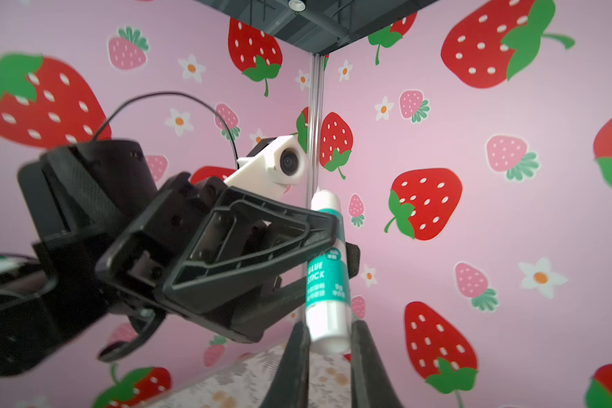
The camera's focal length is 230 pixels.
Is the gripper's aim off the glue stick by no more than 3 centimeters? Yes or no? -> Yes
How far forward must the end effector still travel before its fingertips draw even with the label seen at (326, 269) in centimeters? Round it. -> Approximately 2 centimeters
